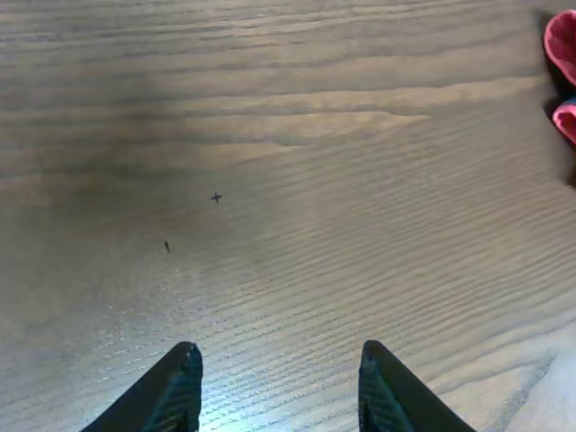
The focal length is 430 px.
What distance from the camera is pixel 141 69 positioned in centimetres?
24.0

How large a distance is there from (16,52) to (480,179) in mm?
300

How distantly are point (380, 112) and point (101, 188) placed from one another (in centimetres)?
18.3

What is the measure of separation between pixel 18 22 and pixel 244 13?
13.0 cm

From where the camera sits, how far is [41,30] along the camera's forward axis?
0.23 m

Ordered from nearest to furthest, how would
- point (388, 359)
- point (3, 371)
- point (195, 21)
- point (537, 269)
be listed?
point (388, 359) → point (3, 371) → point (195, 21) → point (537, 269)

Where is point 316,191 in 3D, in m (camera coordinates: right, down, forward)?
(0.017, -0.015, 0.261)

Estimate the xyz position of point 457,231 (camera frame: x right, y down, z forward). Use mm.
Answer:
(114, 10, 288)

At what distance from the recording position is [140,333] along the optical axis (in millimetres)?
212

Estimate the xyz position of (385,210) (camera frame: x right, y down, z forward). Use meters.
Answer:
(0.062, -0.003, 0.273)

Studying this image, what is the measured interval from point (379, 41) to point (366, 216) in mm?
129

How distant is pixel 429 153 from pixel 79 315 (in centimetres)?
23.7

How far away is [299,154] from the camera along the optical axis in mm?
262

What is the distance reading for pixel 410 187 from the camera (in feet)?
0.93

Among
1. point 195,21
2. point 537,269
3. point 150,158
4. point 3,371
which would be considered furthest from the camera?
point 537,269

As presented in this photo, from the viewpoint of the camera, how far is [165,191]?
0.23m

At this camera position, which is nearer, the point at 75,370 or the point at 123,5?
the point at 75,370

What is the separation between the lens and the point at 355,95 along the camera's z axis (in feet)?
0.93

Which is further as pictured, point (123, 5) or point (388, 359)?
point (123, 5)

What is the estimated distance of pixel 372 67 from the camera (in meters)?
0.29

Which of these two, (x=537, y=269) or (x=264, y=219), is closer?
(x=264, y=219)

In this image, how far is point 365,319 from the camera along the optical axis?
0.25 m

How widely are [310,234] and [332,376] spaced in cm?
8.2
